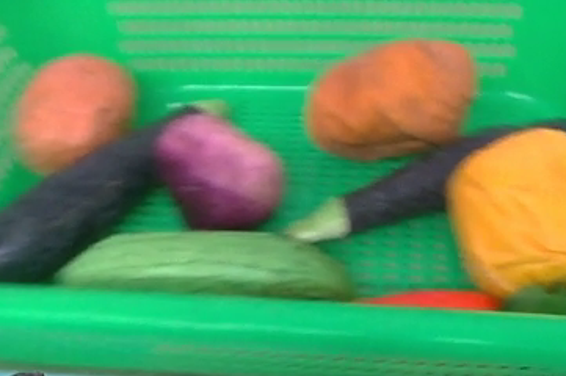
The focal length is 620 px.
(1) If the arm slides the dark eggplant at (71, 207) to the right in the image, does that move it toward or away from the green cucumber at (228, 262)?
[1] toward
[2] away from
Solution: [1] toward
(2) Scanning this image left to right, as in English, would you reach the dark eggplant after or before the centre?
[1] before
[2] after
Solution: [1] before
